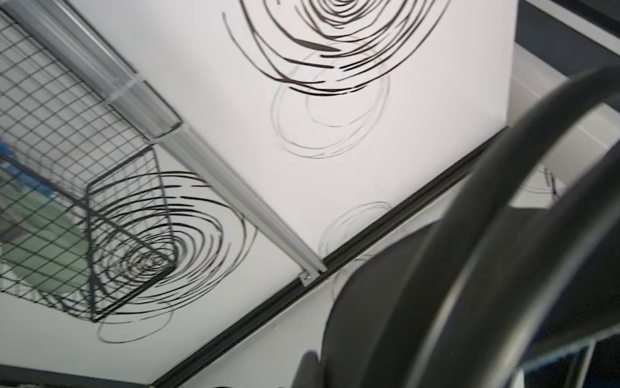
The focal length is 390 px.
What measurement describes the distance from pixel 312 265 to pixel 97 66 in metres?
0.558

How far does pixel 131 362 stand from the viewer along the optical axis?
31.51 inches

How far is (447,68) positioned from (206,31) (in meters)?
0.401

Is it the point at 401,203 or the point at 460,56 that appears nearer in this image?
the point at 460,56

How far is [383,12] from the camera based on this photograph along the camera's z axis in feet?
1.582

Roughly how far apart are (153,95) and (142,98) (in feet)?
0.035

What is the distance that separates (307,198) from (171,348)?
0.416 m

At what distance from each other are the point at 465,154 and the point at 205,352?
27.33 inches

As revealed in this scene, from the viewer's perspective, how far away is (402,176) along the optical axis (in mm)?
792

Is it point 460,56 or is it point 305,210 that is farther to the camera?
point 305,210

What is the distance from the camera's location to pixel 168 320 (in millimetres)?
769

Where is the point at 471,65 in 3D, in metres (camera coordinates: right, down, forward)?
(0.281, -0.209, 0.635)

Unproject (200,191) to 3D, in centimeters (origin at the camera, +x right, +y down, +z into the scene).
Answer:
(-15.8, -0.7, 58.1)

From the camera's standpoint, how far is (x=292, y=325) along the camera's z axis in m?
0.870

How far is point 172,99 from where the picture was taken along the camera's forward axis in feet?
1.479

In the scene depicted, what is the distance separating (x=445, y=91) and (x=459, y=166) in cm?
24.8

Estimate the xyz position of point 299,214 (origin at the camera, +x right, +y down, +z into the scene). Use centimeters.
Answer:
(-1.7, 3.1, 71.9)

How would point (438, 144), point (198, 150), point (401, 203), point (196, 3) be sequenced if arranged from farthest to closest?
point (401, 203) > point (438, 144) > point (198, 150) > point (196, 3)

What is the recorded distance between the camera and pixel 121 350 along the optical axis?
758 mm

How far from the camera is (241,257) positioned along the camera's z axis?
2.412ft

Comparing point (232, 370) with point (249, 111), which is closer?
point (249, 111)

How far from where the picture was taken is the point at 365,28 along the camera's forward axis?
1.607ft

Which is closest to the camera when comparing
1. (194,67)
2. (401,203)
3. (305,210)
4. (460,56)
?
(194,67)
